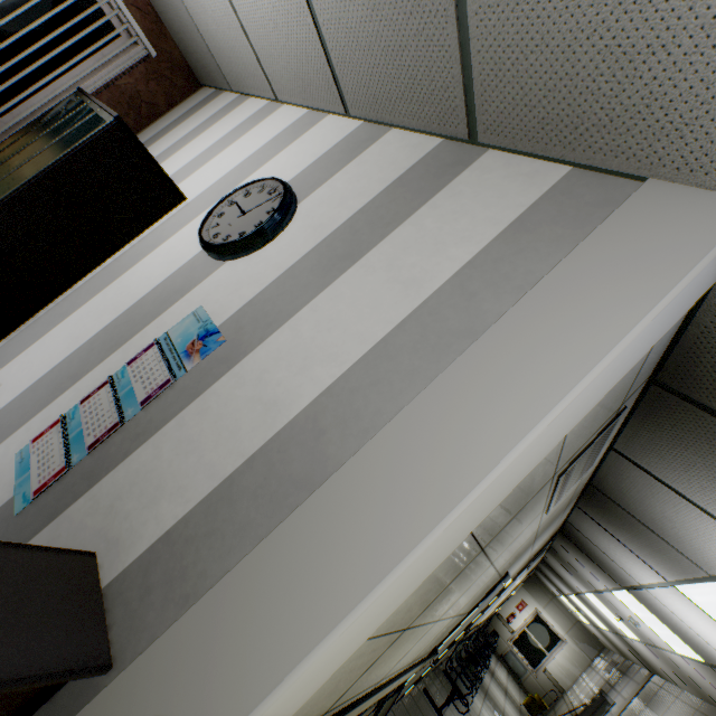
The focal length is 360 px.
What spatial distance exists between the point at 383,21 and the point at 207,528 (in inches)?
82.2

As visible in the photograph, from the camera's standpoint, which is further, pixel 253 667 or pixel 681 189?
pixel 681 189

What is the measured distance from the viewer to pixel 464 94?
148 centimetres

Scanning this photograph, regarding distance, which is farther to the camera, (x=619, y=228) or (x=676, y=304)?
(x=619, y=228)

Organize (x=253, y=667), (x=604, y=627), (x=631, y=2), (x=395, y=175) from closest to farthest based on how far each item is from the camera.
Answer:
(x=253, y=667) < (x=631, y=2) < (x=395, y=175) < (x=604, y=627)

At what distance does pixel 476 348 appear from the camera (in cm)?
105

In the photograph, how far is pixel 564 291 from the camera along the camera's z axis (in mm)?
1046

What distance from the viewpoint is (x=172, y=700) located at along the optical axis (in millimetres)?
835

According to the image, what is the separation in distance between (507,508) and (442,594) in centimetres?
61

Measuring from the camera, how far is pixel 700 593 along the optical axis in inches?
122

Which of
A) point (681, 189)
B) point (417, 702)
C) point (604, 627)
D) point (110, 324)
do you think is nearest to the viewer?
point (681, 189)

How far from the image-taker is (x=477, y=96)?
1438 millimetres

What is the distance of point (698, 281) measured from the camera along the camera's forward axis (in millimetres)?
1018

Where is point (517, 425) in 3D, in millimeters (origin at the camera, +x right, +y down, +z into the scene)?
(397, 169, 893)

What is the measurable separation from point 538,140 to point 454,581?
6.30ft

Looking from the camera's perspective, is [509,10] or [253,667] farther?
[509,10]

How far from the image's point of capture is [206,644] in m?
0.87

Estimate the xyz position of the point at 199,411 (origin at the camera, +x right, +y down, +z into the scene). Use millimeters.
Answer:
(-597, 200, 1350)

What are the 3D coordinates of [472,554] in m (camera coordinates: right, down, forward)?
(0.50, 0.85, 1.55)

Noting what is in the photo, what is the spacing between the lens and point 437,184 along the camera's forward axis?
1.58 meters

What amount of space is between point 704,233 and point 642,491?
2.42 meters

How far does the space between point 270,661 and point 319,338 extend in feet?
3.03

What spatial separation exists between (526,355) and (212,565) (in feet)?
3.46
